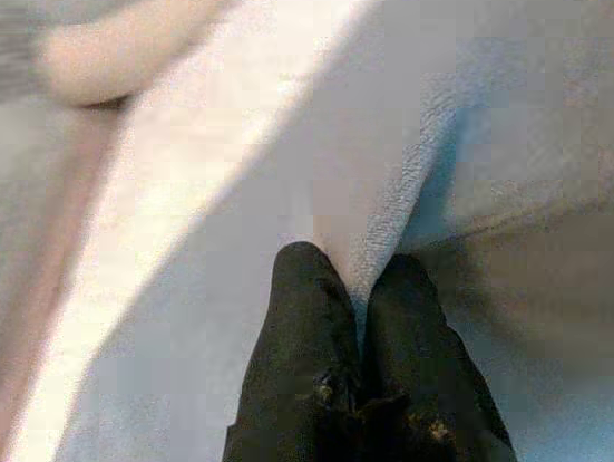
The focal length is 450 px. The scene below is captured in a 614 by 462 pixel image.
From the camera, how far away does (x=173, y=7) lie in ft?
2.978

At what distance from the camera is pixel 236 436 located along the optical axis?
0.198 feet

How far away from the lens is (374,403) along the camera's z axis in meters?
0.062

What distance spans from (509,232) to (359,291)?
3.9 cm

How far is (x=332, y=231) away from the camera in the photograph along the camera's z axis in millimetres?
79

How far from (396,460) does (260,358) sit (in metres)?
0.023

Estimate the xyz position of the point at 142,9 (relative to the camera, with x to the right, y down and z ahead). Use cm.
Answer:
(-33.9, -45.5, 93.3)

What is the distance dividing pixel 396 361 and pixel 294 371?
14 mm

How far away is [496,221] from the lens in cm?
8.9

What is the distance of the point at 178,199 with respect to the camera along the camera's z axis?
2.021 ft

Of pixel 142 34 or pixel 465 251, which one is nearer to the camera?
pixel 465 251

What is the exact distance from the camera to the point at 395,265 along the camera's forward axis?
76 millimetres

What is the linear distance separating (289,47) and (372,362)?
62.7 centimetres

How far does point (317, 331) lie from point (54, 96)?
111.9 centimetres

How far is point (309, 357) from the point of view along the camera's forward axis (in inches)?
2.51

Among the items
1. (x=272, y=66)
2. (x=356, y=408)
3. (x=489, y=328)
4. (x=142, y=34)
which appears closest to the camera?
(x=356, y=408)

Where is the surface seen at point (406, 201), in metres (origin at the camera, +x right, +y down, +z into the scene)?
(0.017, -0.005, 0.076)

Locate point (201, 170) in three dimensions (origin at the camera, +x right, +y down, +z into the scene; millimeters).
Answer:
(-143, -82, 614)

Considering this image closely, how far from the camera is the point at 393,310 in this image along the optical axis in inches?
2.74

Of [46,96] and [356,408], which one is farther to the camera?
[46,96]

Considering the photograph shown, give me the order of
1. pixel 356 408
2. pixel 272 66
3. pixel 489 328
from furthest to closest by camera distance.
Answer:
pixel 272 66
pixel 489 328
pixel 356 408

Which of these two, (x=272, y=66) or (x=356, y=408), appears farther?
(x=272, y=66)

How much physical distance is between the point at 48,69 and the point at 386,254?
1.121m
